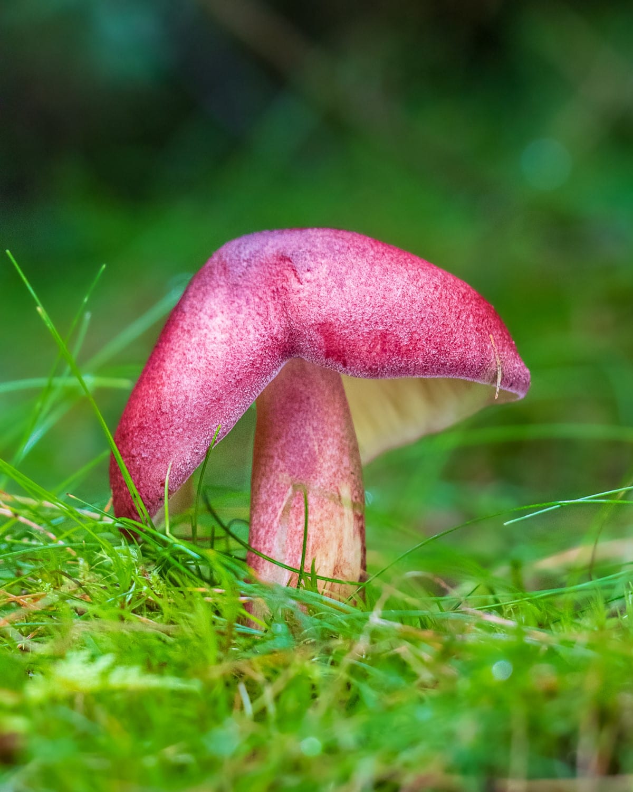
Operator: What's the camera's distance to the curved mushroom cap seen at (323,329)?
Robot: 18.2 cm
